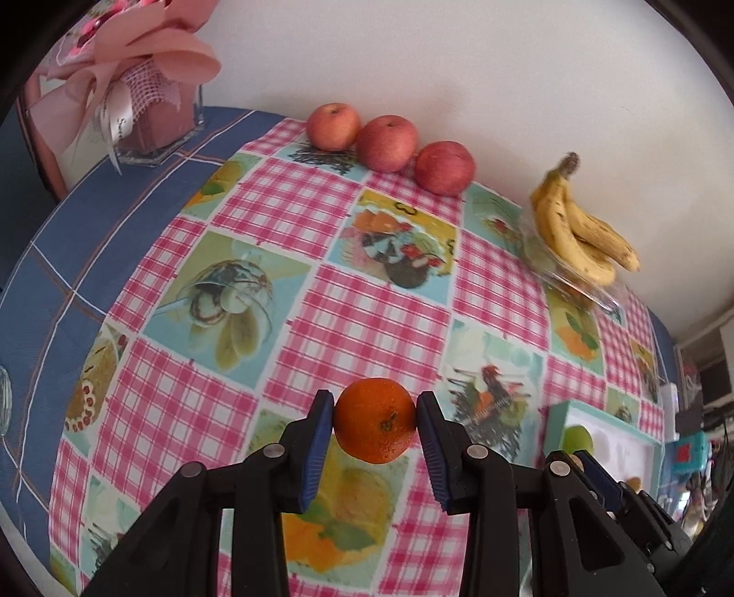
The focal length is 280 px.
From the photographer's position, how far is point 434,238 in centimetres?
27.9

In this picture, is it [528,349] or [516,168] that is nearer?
[528,349]

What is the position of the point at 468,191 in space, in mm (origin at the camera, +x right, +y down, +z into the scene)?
(136, -186, 349)

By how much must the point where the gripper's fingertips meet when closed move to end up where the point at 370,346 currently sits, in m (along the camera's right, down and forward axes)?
(-0.001, -0.017, 0.087)

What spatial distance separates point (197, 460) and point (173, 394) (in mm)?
51

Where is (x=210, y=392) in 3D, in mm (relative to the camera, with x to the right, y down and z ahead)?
(-114, 49, 173)

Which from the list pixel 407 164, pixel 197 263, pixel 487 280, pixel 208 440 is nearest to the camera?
pixel 208 440

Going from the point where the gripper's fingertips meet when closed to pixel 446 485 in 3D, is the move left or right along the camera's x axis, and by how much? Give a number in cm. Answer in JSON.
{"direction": "right", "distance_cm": 2.0}

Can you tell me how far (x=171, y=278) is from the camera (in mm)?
198

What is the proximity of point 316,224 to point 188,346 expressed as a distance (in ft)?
0.510

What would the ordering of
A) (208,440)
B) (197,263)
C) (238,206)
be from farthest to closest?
(238,206) → (197,263) → (208,440)

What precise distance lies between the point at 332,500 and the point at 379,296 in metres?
0.164

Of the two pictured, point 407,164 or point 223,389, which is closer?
point 223,389

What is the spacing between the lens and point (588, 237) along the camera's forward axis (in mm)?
263

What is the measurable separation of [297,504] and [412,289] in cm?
20.8

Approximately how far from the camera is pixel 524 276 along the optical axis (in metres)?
0.296

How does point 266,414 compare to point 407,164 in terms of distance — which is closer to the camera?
point 266,414

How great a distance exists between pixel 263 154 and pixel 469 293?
0.287 metres

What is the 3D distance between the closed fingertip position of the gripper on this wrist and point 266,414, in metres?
0.091

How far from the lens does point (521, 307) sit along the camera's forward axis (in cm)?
26.8

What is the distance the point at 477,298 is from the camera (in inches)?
10.19

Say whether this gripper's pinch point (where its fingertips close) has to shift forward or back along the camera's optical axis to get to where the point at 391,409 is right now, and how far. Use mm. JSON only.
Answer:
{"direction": "back", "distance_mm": 21}

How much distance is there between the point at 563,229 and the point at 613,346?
0.671 ft

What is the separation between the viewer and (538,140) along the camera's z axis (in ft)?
0.914

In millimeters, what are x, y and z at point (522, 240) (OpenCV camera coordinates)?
(181, -99, 294)

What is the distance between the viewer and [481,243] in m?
0.303

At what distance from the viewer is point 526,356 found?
0.809 ft
